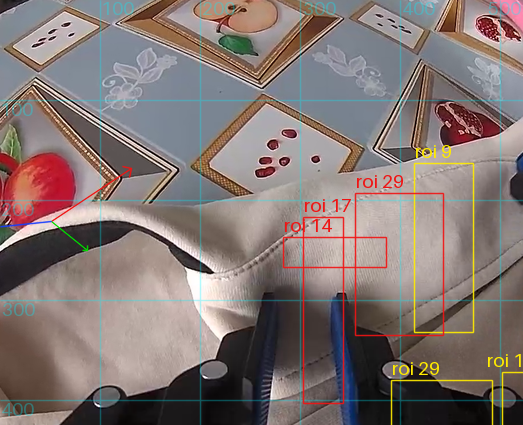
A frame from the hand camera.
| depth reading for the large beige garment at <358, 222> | 12.5cm |
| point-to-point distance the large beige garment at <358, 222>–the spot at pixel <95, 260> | 10.2cm |
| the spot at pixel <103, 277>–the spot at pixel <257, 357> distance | 7.3cm |
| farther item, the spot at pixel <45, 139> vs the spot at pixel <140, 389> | The spot at pixel <45, 139> |
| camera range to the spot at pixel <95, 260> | 12.7cm |
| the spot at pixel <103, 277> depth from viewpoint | 12.5cm |
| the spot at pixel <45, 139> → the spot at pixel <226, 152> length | 10.3cm |
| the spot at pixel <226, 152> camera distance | 17.3cm |
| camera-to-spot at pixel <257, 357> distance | 8.4cm |
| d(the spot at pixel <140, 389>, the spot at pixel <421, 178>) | 13.8cm |
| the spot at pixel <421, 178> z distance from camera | 13.7cm |
